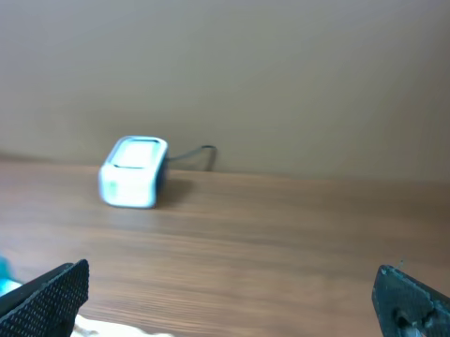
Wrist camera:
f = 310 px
**Question:** Is the white barcode scanner found on the right side of the jaws from the camera's view?
**Answer:** Nope.

**Question:** Tell me how much farther the gripper must advance to line up with the white barcode scanner. Reply in plain English.
**Answer:** About 0.392 meters.

